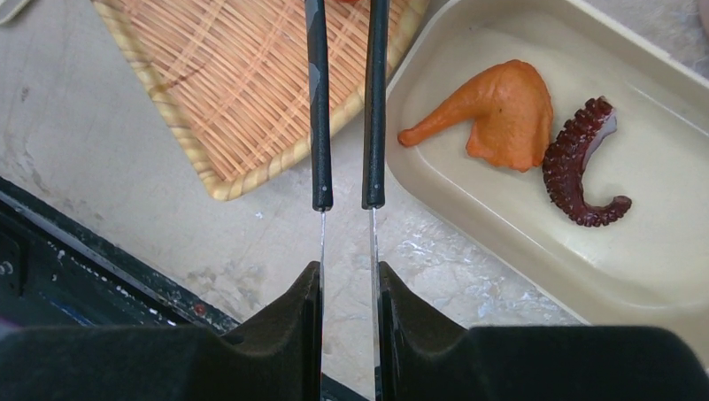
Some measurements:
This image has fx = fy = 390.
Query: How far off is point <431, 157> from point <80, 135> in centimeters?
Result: 28.1 cm
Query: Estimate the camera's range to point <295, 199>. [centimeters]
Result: 25.7 cm
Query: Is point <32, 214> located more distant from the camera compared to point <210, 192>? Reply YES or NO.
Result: YES
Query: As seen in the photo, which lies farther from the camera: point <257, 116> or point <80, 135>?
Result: Point <80, 135>
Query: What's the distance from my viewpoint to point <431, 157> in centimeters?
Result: 21.3 cm
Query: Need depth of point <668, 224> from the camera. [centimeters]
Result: 18.4 cm
